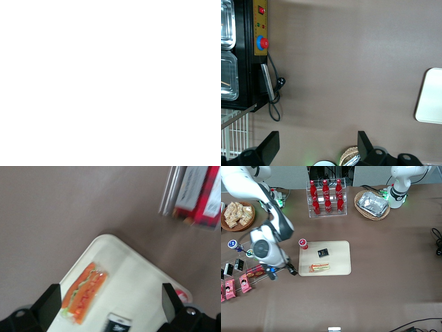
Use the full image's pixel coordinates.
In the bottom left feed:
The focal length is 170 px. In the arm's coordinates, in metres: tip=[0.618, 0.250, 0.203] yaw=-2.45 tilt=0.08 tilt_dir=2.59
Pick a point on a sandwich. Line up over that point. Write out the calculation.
Sandwich: at (84, 291)
Where the gripper would land: (117, 231)
Error right in the picture ≈ -0.061 m
Error up in the picture ≈ -0.095 m
Picture right, in the arm's axes = (cos(yaw), sin(yaw)) = (cos(-2.45), sin(-2.45)) = (-0.770, -0.638)
Picture up, in the arm's axes = (-sin(yaw), cos(yaw)) = (0.638, -0.770)
Move = error right × picture right + error up × picture up = -0.061 × (-0.770, -0.638) + (-0.095) × (0.638, -0.770) = (-0.014, 0.112) m
Target = tip + move = (0.618, 0.250) + (-0.014, 0.112) = (0.604, 0.362) m
Length of the move = √((-0.014)² + 0.112²) = 0.113 m
Lined up to begin with (within 0.02 m)? 0.113 ≥ 0.02, so no
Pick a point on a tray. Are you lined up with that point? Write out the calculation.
Tray: at (135, 274)
Where the gripper would land: (117, 231)
Error right in the picture ≈ 0.038 m
Error up in the picture ≈ -0.097 m
Picture right, in the arm's axes = (cos(yaw), sin(yaw)) = (cos(-2.45), sin(-2.45)) = (-0.770, -0.638)
Picture up, in the arm's axes = (-sin(yaw), cos(yaw)) = (0.638, -0.770)
Move = error right × picture right + error up × picture up = 0.038 × (-0.770, -0.638) + (-0.097) × (0.638, -0.770) = (-0.091, 0.050) m
Target = tip + move = (0.618, 0.250) + (-0.091, 0.050) = (0.527, 0.300) m
Length of the move = √((-0.091)² + 0.050²) = 0.104 m
Lined up (within 0.02 m)? 0.104 ≥ 0.02, so no
